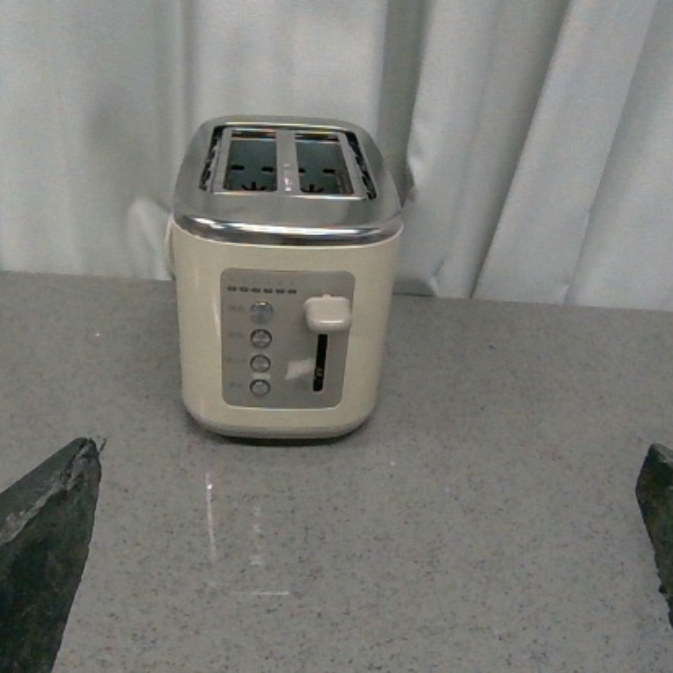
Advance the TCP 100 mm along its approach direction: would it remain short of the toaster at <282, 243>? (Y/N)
Y
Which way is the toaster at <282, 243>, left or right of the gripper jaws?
Going by the photo, left.
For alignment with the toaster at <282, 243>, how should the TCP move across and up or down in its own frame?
It's 21 mm to the left and 77 mm down.
